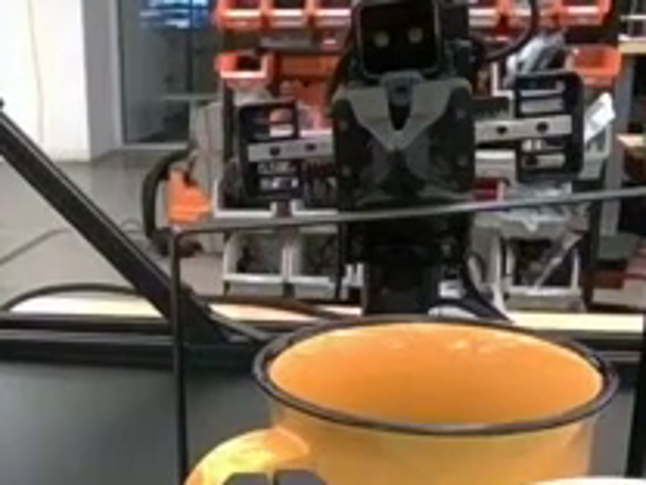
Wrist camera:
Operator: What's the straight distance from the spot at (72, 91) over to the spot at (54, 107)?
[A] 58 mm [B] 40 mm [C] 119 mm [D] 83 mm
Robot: C
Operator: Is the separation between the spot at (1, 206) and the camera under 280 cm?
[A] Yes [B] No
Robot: B
